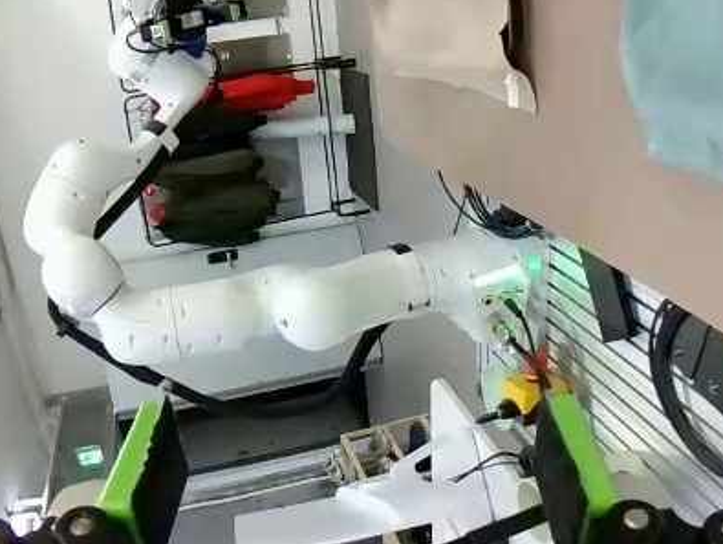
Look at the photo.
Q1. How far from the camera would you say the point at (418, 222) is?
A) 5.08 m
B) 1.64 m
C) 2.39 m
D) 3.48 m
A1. D) 3.48 m

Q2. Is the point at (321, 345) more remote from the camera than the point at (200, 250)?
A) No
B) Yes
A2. A) No

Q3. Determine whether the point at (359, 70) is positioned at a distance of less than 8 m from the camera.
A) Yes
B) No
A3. A) Yes

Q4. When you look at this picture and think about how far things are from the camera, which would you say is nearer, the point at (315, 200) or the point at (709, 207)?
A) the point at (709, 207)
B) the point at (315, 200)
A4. A) the point at (709, 207)

